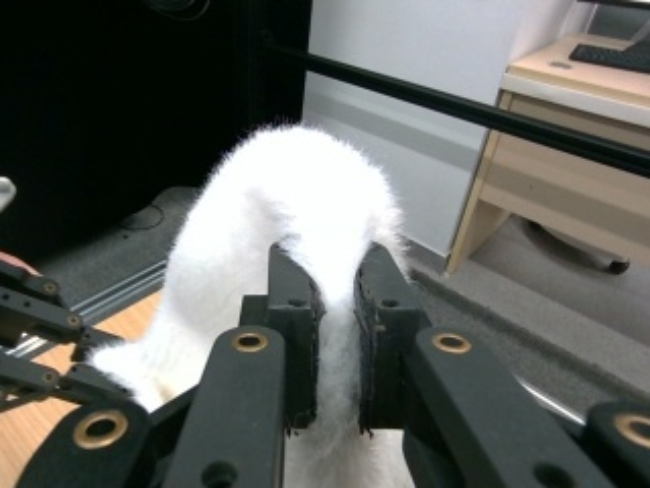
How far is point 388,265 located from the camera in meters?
0.095

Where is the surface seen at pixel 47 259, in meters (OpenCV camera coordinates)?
(-0.962, 0.053, 1.450)

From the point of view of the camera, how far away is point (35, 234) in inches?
52.25

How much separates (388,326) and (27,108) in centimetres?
139.7

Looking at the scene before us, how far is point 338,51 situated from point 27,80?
94.8 centimetres

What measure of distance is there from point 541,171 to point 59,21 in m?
1.381

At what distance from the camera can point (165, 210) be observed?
1826 mm

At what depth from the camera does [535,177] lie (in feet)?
4.344

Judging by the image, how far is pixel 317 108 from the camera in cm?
168.9

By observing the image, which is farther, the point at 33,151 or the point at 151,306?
the point at 33,151

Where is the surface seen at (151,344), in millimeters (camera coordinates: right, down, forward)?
(-88, 51, 216)

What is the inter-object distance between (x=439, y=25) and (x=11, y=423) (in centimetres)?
132.0

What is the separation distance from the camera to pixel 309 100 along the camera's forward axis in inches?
66.71

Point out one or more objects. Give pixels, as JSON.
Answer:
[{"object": "fuzzy crown", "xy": [295, 204]}]

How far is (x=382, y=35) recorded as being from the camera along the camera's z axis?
4.512 ft

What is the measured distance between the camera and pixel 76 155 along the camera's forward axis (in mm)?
1317

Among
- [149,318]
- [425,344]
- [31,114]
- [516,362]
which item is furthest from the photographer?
[516,362]

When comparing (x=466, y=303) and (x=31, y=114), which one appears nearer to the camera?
(x=31, y=114)
